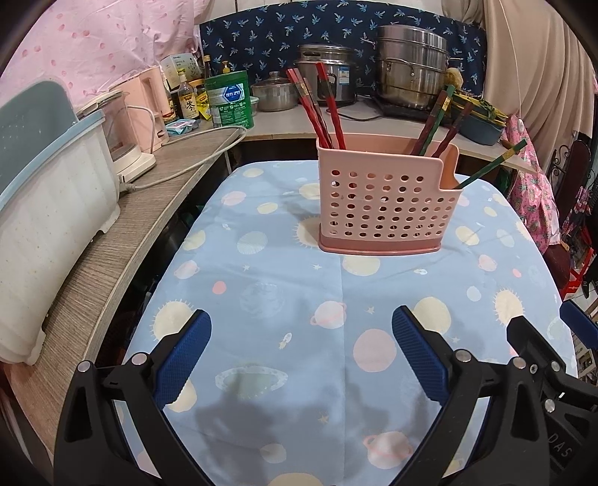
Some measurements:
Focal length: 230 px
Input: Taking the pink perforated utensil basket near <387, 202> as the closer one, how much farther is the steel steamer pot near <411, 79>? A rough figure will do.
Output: 31cm.
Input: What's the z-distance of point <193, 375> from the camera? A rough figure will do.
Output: 20cm.
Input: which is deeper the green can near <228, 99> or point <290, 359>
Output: The green can near <228, 99>.
